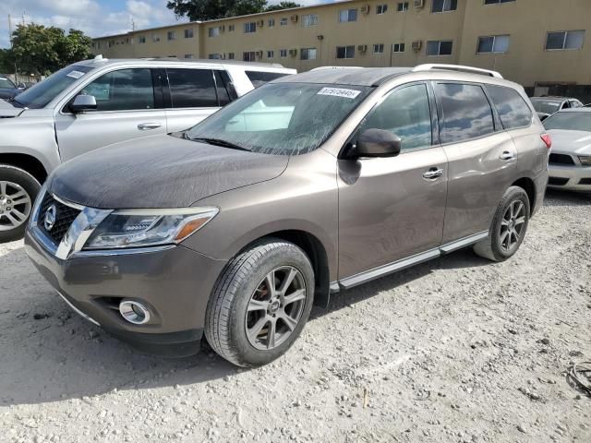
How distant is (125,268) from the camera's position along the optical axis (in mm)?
2254

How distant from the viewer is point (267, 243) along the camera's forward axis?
102 inches

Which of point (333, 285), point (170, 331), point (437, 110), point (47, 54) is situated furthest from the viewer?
point (47, 54)

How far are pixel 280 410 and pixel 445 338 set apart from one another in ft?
4.51

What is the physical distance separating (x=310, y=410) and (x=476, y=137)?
107 inches

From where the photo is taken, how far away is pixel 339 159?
9.56ft

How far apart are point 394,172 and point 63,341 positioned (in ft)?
7.95

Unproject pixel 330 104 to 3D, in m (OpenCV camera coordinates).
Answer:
(0.24, -0.81, 3.21)

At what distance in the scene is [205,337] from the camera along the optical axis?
8.77ft

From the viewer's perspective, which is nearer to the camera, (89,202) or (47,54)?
(89,202)

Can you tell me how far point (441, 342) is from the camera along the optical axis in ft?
10.3

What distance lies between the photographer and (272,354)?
2756mm

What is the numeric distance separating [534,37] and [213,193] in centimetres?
2677

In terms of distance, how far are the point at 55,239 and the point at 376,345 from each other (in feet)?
6.76

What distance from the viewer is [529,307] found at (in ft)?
12.1

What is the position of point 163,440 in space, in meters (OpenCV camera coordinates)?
(-0.62, 1.04, 2.18)

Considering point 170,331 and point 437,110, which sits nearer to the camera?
point 170,331

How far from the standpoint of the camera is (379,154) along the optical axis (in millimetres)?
2828

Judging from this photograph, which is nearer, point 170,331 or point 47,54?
point 170,331

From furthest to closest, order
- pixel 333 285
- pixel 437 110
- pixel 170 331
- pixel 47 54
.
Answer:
pixel 47 54 > pixel 437 110 > pixel 333 285 > pixel 170 331

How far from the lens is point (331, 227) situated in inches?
112

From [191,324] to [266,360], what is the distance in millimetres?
568

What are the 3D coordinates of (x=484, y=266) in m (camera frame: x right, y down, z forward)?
(1.85, 0.44, 4.53)
